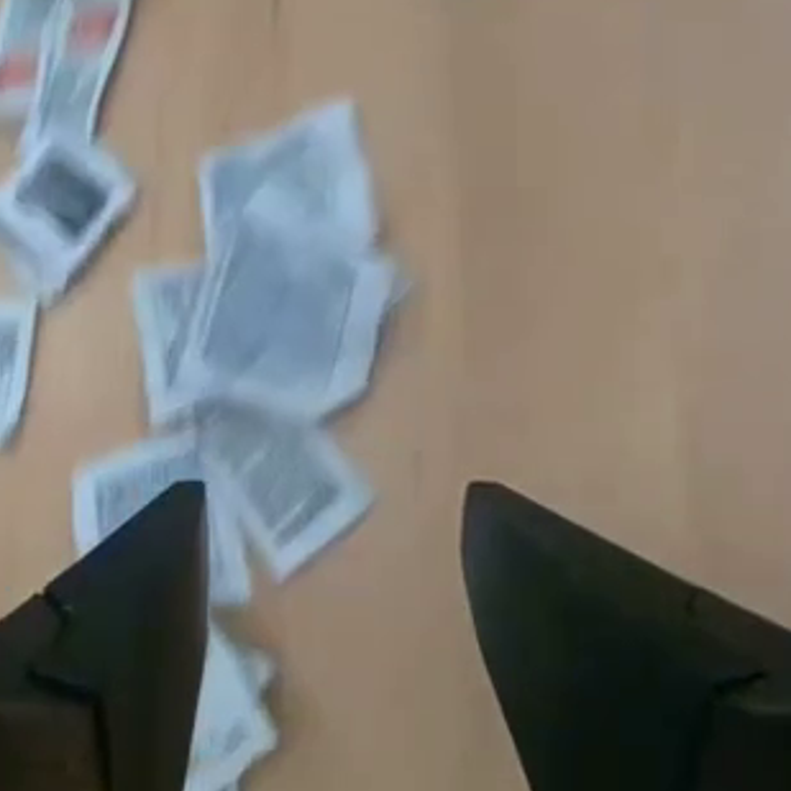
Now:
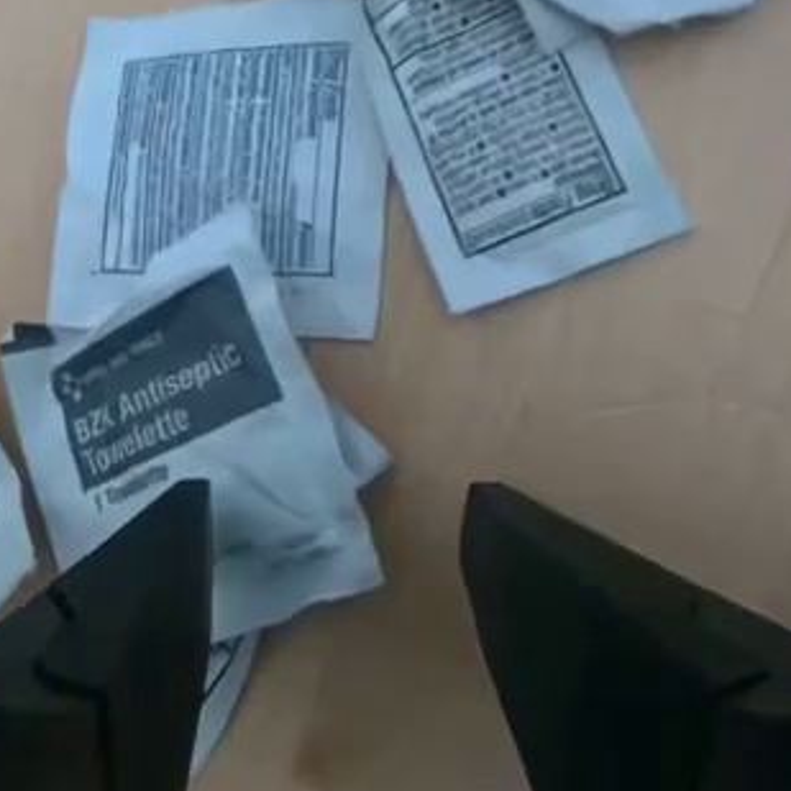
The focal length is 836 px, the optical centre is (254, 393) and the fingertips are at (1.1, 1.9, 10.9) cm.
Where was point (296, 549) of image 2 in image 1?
[241, 730]
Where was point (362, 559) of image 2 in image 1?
[268, 732]
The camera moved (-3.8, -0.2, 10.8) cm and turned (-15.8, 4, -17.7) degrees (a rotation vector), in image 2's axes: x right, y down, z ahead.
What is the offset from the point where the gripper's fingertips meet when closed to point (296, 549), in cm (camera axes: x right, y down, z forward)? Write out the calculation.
Same point in image 1: (241, 730)
Lens distortion: small
Without the rotation = (241, 730) rotated by (15.8, -4, 17.7) degrees = (124, 461)
Shift in x = 124 - 296 = -172 px
Pixels from centre = 124 - 254 = -130 px
Depth = (focal length * move right - pixels from centre * move ahead) / shift = (836 * (-3.8) - (-130) * 10.8) / (-172) = (-3176.8 - (-1404)) / (-172) = -1772.8 / (-172) = 10.3 cm
Right of the camera = (x - centre x) * depth / focal length = (296 - 254) * 10.3 / 836 = 0.5 cm
Down from the camera = (y - centre y) * depth / focal length = (549 - 393) * 10.3 / 836 = 1.9 cm
Offset = (right, down, depth) - fingertips = (0.5, 1.9, 10.3) - (1.1, 1.9, 10.9) = (-0.6, 0.0, -0.6) cm
Would closing now pinch that exact spot? yes
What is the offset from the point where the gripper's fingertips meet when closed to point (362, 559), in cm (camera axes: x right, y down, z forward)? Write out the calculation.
Same point in image 1: (268, 732)
Lens distortion: small
Without the rotation = (268, 732) rotated by (15.8, -4, 17.7) degrees = (148, 470)
Shift in x = 148 - 362 = -214 px
Pixels from centre = 148 - 254 = -106 px
Depth = (focal length * move right - pixels from centre * move ahead) / shift = (836 * (-3.8) - (-106) * 10.8) / (-214) = (-3176.8 - (-1144.8)) / (-214) = -2032 / (-214) = 9.5 cm
Right of the camera = (x - centre x) * depth / focal length = (362 - 254) * 9.5 / 836 = 1.2 cm
Down from the camera = (y - centre y) * depth / focal length = (559 - 393) * 9.5 / 836 = 1.9 cm
Offset = (right, down, depth) - fingertips = (1.2, 1.9, 9.5) - (1.1, 1.9, 10.9) = (0.1, 0.0, -1.4) cm
Would closing now pinch that exact spot? yes
